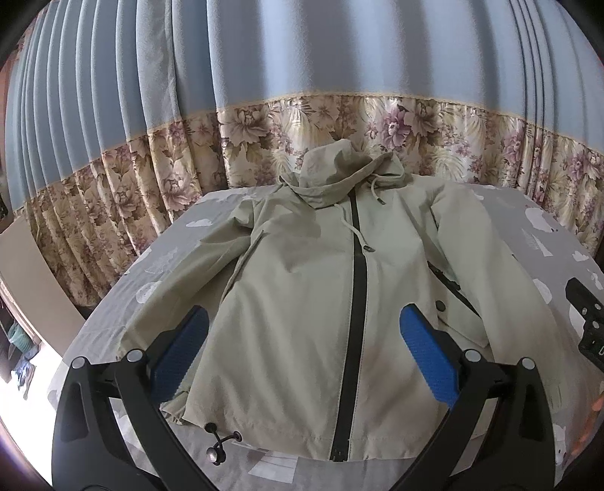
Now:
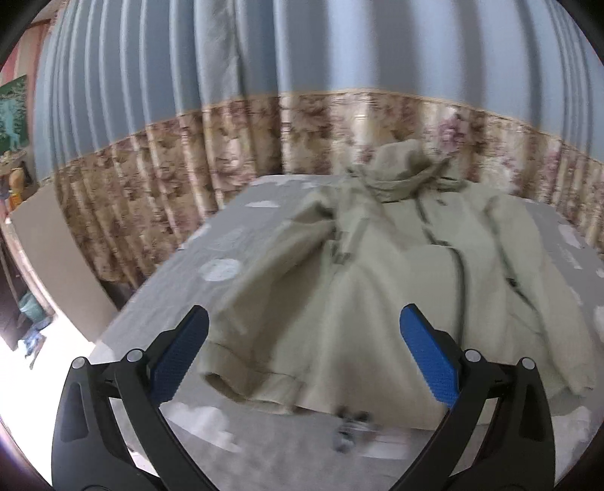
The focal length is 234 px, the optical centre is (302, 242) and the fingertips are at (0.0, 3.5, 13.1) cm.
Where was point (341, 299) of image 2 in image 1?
[220, 319]
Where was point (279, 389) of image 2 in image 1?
[174, 402]
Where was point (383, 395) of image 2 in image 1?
[254, 417]
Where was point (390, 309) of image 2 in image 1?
[266, 329]
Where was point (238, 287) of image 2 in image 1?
[142, 310]
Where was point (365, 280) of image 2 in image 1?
[246, 299]
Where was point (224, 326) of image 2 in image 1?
[128, 344]
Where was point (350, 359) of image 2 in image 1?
[219, 380]
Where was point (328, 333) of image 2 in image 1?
[204, 353]
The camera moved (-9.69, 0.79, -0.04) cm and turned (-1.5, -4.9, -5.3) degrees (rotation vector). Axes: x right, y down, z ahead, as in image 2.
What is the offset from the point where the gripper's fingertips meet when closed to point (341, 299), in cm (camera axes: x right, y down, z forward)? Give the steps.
Same point in image 1: (220, 319)
Lens distortion: too large to triangulate
Depth ≈ 20.0 cm
Right of the camera ≈ 3.5 cm
Down from the camera ≈ 5.0 cm
Offset = (right, down, depth) − fingertips = (3.5, 5.0, 20.0) − (0.0, 3.5, 13.1) = (3.5, 1.5, 6.9) cm
Would closing now pinch that exact spot? no
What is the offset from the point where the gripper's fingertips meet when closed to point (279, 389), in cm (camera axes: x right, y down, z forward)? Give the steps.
Same point in image 1: (174, 402)
Lens distortion: too large to triangulate
Depth ≈ 16.7 cm
Right of the camera ≈ -1.9 cm
Down from the camera ≈ 12.3 cm
Offset = (right, down, depth) − fingertips = (-1.9, 12.3, 16.7) − (0.0, 3.5, 13.1) = (-1.9, 8.8, 3.6) cm
Would closing now pinch that exact spot? no
